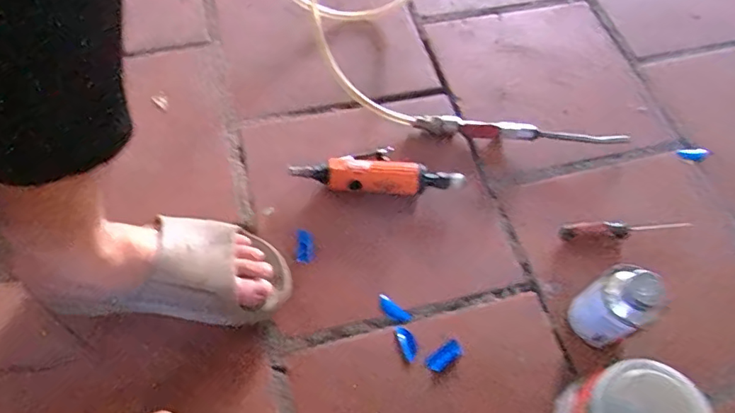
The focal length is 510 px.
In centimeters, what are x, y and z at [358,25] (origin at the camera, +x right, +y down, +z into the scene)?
(-1.4, -28.2, 80.0)

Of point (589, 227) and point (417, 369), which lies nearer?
point (417, 369)

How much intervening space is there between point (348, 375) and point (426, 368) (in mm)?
85

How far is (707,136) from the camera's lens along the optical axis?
0.839 meters

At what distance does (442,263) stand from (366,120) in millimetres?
231

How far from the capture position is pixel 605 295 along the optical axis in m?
0.511

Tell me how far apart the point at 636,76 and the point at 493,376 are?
521 mm

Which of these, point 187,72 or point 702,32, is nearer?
point 187,72

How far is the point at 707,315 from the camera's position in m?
0.617

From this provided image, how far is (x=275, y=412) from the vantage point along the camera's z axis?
21.02 inches

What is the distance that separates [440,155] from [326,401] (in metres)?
0.350

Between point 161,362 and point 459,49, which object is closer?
point 161,362

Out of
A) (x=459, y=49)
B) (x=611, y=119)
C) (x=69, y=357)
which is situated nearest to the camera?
(x=69, y=357)

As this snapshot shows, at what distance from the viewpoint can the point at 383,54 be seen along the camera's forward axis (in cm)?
78.0

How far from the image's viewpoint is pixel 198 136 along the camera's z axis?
697 millimetres

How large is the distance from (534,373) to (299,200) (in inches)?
13.43

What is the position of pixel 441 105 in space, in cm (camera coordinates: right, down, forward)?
(10.6, -14.4, 73.3)

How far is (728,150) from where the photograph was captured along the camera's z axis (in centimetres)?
83.0

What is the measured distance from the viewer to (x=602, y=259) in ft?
2.014

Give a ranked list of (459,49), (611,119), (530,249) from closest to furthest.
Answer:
(530,249), (611,119), (459,49)

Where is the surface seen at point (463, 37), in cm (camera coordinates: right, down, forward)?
(15.5, -27.4, 82.8)

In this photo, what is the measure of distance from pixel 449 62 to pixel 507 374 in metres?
0.474

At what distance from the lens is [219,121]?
0.709 m
